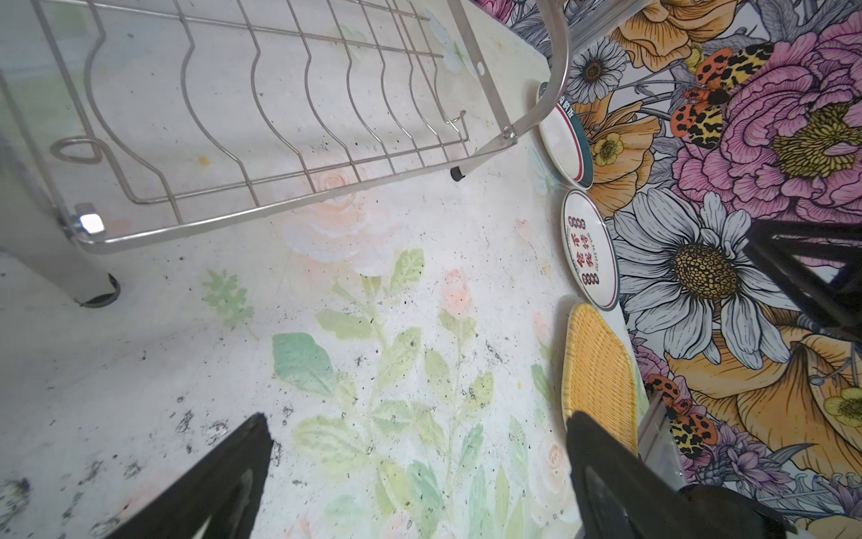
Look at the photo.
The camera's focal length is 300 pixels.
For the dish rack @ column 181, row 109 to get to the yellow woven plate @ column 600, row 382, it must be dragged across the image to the right.
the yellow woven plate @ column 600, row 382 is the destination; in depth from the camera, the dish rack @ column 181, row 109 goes farther
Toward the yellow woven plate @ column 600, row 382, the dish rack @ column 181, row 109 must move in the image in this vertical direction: down.
